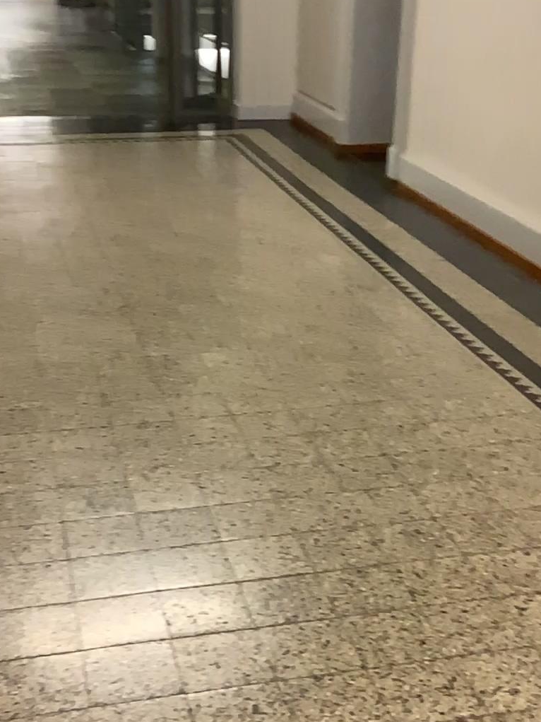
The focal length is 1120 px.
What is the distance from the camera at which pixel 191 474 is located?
10.7ft

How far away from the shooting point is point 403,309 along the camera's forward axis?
15.3 ft

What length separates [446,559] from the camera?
2856mm

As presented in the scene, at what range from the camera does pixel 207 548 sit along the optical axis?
9.43 ft

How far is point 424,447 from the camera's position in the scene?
11.4ft

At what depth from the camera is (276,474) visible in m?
3.28

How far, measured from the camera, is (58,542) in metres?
2.88

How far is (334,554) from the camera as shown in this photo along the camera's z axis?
2.86 m
